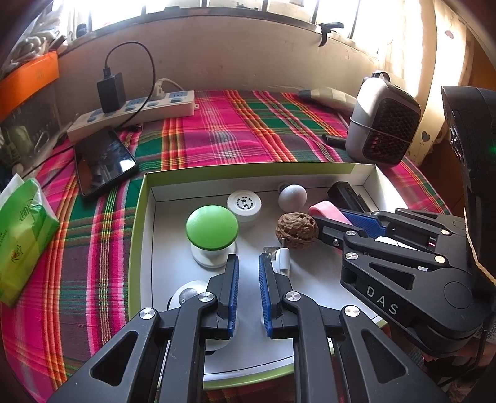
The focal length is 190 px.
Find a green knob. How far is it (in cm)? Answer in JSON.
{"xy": [210, 225], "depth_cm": 11.6}
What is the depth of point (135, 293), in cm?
8.5
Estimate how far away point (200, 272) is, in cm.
12.7
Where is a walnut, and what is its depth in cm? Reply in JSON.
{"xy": [298, 228], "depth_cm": 13.0}
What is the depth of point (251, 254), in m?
0.141
